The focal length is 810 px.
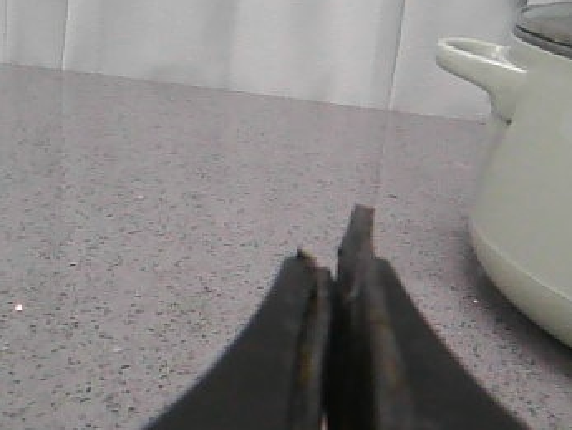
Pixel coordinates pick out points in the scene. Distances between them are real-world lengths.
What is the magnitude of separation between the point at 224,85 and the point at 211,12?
7.2 cm

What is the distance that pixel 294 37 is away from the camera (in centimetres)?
77.3

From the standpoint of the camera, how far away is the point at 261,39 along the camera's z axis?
2.540 feet

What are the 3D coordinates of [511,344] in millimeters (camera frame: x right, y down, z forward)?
(101, 58, 366)

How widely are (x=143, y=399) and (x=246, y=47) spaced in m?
0.524

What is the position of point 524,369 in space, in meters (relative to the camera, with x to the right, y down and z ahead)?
(0.101, 0.065, 0.347)

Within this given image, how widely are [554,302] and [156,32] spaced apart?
21.08 inches

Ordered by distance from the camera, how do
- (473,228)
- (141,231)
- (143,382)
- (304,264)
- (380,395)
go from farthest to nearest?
(141,231)
(473,228)
(143,382)
(304,264)
(380,395)

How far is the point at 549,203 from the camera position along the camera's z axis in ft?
1.108

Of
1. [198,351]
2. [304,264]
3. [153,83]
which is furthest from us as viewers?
[153,83]

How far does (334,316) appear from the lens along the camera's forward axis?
119mm

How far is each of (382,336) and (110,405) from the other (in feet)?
0.733

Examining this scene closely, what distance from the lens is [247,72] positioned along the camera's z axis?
2.585ft

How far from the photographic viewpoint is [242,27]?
77.0 centimetres

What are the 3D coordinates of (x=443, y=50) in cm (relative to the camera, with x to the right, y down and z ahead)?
(7.5, -7.8, 37.8)

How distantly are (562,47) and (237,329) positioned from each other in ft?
0.596

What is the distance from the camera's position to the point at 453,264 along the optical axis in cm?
44.4

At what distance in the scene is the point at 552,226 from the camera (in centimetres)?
33.6

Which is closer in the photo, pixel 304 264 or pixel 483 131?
pixel 304 264

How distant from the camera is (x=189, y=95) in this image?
0.758 metres

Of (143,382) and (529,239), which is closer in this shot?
(143,382)

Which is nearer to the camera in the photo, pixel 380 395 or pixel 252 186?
pixel 380 395
